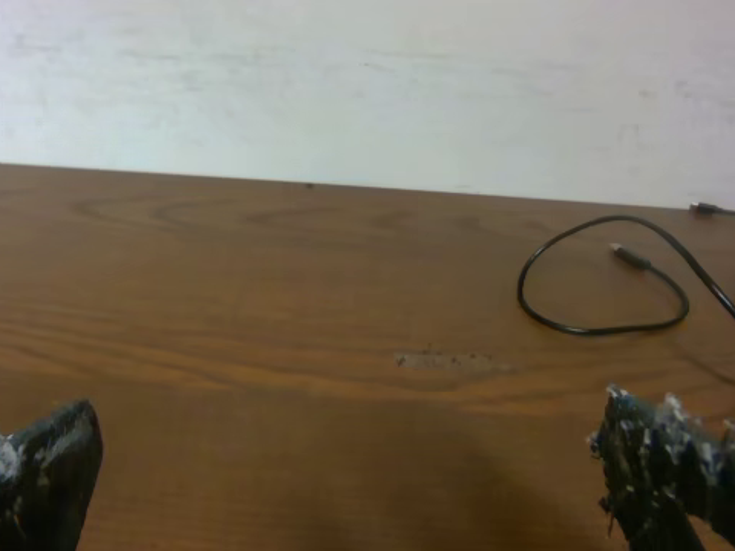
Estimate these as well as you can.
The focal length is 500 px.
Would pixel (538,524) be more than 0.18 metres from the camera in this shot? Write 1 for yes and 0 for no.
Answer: 1
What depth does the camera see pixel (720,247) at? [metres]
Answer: The depth is 0.541 metres.
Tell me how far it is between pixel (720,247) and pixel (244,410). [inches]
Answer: It comes to 20.4 inches.
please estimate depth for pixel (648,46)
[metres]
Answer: Close to 0.529 metres.
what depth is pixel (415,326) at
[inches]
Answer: Approximately 15.5 inches.
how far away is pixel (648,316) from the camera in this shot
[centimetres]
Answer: About 42.6 centimetres from the camera.
